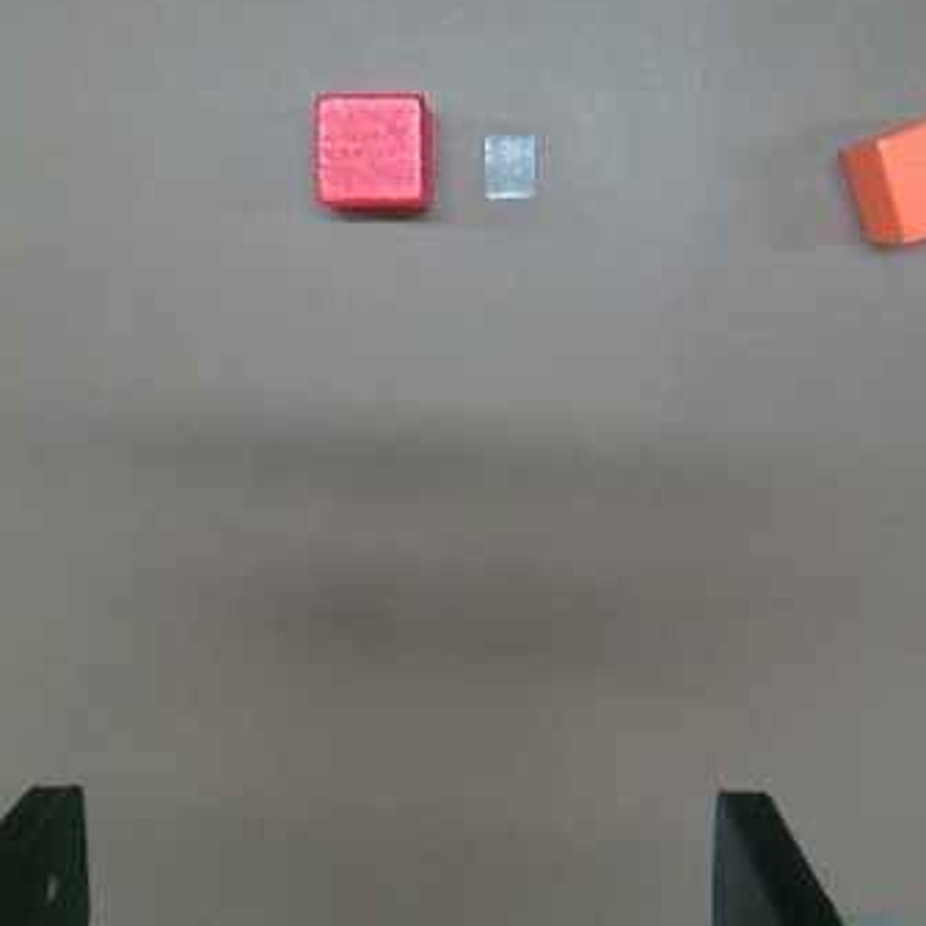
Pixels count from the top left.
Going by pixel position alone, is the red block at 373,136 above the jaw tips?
yes
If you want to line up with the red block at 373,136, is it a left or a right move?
left
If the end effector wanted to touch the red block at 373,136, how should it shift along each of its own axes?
left 3.5 centimetres / up 15.9 centimetres / forward 33.9 centimetres
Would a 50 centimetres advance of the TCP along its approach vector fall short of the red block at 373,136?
no
